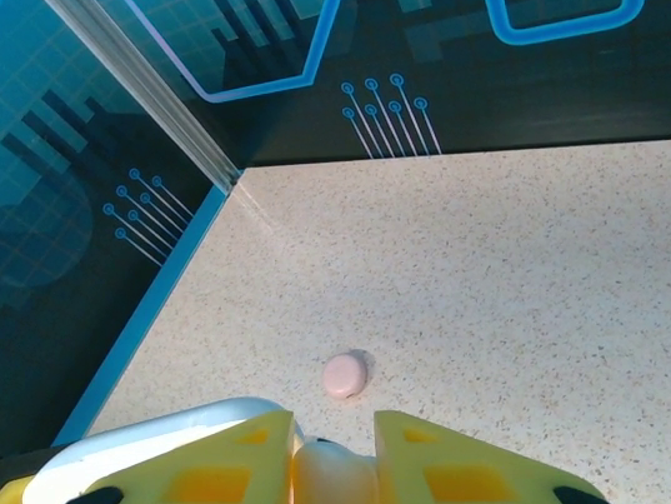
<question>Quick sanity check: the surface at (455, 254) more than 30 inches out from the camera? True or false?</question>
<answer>false</answer>
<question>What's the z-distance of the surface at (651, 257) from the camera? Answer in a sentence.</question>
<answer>I'd say 18.2 inches.</answer>
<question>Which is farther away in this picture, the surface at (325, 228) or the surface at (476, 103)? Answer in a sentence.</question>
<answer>The more distant is the surface at (325, 228).</answer>
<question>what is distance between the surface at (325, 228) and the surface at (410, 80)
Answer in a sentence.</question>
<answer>They're about 8.9 inches apart.</answer>
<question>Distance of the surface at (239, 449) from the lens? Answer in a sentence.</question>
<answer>It's roughly 2.9 inches from the lens.</answer>
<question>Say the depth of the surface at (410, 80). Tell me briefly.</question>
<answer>Looks like 23.7 inches.</answer>
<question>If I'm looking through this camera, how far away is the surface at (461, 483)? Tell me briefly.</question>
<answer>About 2.8 inches from the camera.</answer>
